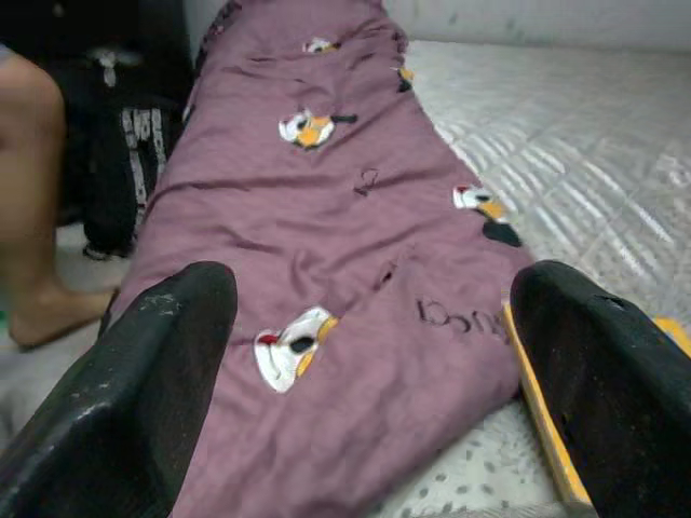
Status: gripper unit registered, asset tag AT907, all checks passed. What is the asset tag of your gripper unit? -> AT907
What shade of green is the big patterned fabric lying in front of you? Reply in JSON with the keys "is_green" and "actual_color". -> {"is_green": false, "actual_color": "dusty purple-pink"}
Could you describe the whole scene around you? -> A long, padded-looking mauve fabric printed with cartoon bird faces runs away from me towards a pale wall. To its left are a bare leg and foot and a black bag-like item, and to its right is a shiny, pale textured surface. My two dark gripper fingers frame the view, with a yellow-edged object by the right one.
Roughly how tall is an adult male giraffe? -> About 5 to 5.5 metres
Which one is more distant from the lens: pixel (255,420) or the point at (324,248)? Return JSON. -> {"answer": "point at (324,248)"}
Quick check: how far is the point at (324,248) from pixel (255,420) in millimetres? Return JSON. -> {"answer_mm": 212}
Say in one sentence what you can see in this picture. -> A mauve piece of fabric with cartoon bird faces lies stretched out between my dark gripper fingers, with a person's bare leg off to the left.
